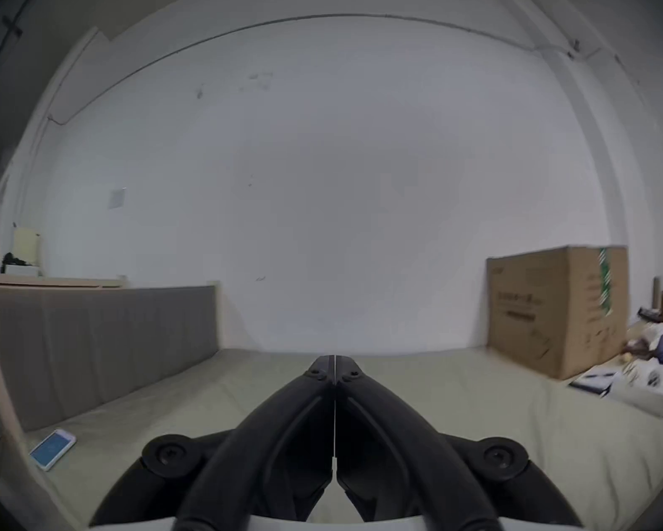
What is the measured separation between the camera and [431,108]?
1.249 metres

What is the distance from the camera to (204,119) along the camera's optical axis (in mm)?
1387

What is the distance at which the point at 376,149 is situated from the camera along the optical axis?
1258 millimetres

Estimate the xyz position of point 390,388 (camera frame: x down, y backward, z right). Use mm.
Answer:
(454, -789, 214)

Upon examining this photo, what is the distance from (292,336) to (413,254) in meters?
0.771

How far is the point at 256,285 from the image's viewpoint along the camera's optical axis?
1259mm

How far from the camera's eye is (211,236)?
130.5cm

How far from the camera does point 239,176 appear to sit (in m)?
1.318

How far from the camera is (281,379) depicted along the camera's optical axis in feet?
2.970

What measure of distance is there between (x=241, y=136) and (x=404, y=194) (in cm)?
110.4

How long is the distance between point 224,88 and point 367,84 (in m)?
1.102

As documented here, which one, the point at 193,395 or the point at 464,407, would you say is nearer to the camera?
the point at 464,407

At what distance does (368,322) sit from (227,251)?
0.877 metres

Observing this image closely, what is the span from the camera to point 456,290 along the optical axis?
1163 mm

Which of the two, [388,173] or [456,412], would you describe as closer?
[456,412]

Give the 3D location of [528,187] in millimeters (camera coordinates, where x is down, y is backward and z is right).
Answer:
(-501, -1157, 1291)

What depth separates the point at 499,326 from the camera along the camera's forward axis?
1.010 m

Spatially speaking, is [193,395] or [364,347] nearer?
[193,395]

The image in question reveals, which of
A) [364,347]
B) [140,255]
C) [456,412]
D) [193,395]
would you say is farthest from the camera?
[140,255]

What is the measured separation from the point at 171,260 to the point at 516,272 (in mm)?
1932

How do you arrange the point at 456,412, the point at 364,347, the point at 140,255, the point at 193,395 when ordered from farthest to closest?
the point at 140,255, the point at 364,347, the point at 193,395, the point at 456,412

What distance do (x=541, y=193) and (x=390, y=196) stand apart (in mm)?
1102

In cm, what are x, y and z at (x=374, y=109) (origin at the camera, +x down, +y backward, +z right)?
(-98.3, -127.9, 26.7)
